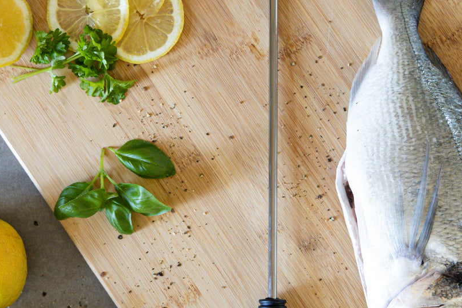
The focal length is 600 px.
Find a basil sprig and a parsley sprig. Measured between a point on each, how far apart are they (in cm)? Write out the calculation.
Basil sprig: pixel (120, 192), depth ~ 39.5 cm
Parsley sprig: pixel (80, 62), depth ~ 39.7 cm
Gap across the image ~ 8.9 cm
Depth gap = 39.7 - 39.5 = 0.2 cm
Total distance = sqrt(gap across the image**2 + depth gap**2) = sqrt(8.9**2 + 0.2**2) = 8.9 cm
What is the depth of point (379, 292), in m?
0.368
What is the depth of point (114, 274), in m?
0.407
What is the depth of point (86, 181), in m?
0.409
